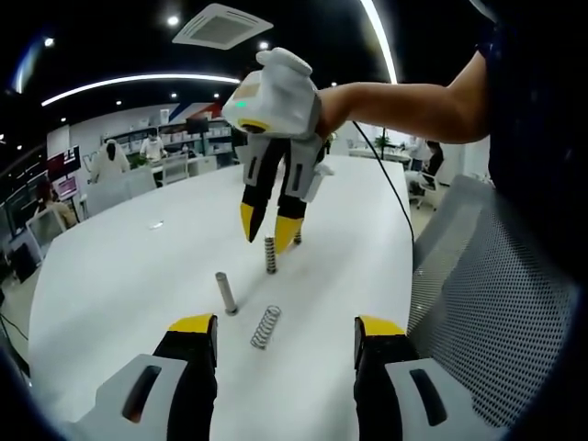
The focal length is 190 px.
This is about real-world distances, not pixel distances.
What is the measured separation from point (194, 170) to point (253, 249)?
3112mm

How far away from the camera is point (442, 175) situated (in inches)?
152.80

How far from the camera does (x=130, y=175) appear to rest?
84.8 centimetres

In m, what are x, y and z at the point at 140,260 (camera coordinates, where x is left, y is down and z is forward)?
(0.306, 0.067, 0.301)

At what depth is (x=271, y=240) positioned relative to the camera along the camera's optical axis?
0.852 ft

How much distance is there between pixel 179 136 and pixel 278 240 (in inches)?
195.35

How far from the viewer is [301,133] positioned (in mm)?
154

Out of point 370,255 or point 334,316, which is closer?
point 334,316

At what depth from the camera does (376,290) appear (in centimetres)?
23.7

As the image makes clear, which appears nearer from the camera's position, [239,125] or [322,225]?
[239,125]

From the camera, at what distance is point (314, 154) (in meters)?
0.176

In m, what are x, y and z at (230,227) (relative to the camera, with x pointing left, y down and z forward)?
(0.141, 0.000, 0.429)

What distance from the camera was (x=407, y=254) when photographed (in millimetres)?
309

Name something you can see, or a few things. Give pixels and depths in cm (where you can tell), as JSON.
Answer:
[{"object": "bare pin", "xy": [224, 291], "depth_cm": 19.1}, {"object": "mesh chair", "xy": [496, 302]}, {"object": "loose spring", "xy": [265, 326], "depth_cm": 19.4}]

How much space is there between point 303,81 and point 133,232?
1.841ft

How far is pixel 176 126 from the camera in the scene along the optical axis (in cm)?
373.8

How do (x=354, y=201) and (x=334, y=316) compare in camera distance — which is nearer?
(x=334, y=316)

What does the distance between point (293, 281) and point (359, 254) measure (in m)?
0.130
